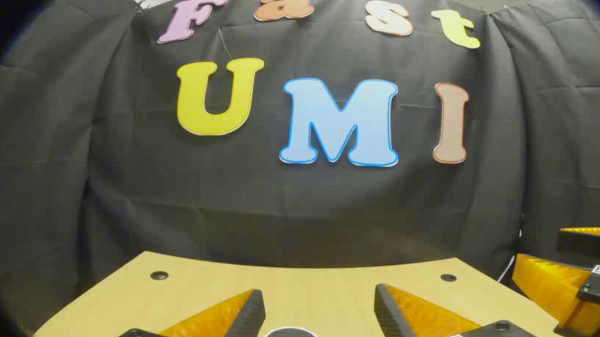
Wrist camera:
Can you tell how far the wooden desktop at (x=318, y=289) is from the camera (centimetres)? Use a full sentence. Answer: The camera depth at the wooden desktop at (x=318, y=289) is 57.9 cm.
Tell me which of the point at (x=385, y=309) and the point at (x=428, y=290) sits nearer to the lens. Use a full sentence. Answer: Comparing the point at (x=385, y=309) and the point at (x=428, y=290), the smaller distance from the camera belongs to the point at (x=385, y=309).
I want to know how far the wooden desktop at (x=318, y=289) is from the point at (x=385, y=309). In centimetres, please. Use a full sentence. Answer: As the crow flies, the wooden desktop at (x=318, y=289) to the point at (x=385, y=309) is 55.7 cm.
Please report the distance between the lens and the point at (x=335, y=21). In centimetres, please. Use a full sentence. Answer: From where the picture was taken, the point at (x=335, y=21) is about 76.5 cm away.
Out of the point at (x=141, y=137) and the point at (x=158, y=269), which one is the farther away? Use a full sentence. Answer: Of the pair the point at (x=141, y=137) and the point at (x=158, y=269), the one farther out is the point at (x=141, y=137).
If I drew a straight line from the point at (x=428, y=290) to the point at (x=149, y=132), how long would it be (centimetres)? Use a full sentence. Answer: The direct distance between the point at (x=428, y=290) and the point at (x=149, y=132) works out to 116.0 cm.
